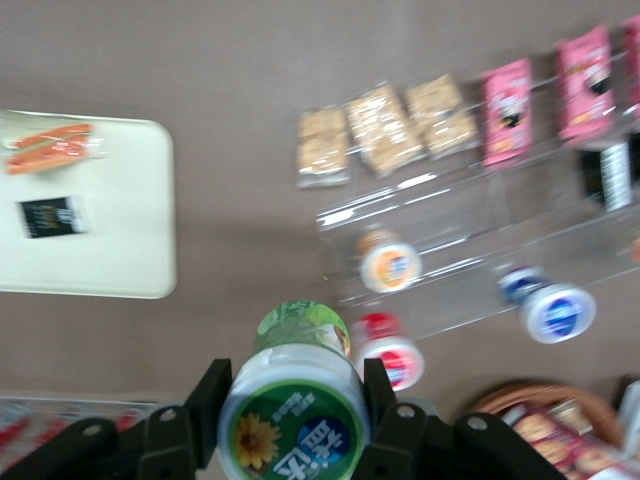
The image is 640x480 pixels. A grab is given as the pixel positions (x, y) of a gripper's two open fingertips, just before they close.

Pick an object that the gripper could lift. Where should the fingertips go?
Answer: [[53, 190], [65, 240]]

